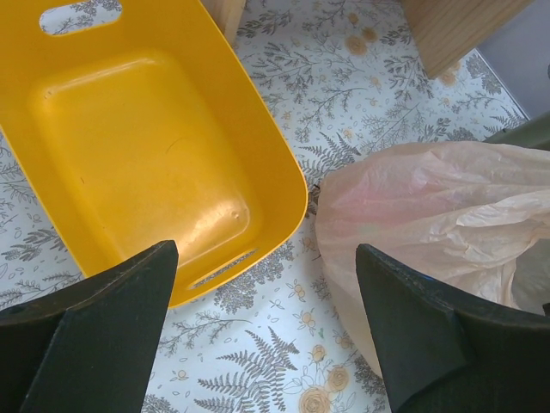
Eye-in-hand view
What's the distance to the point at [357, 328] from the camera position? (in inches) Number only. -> 14.6
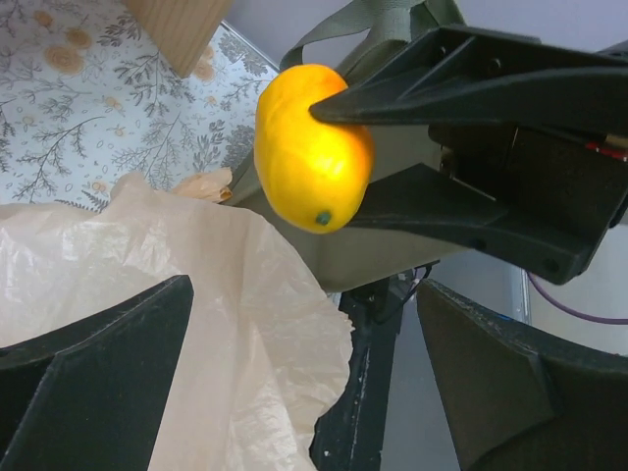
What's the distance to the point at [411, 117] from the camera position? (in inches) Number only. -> 6.2
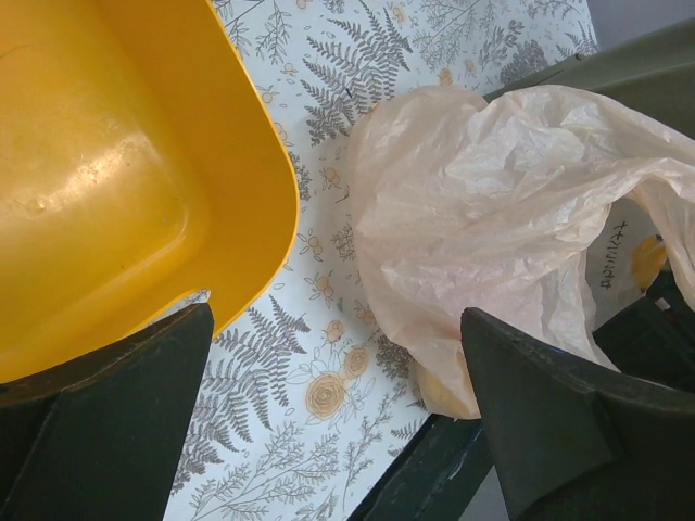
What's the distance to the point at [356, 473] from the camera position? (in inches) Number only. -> 15.6
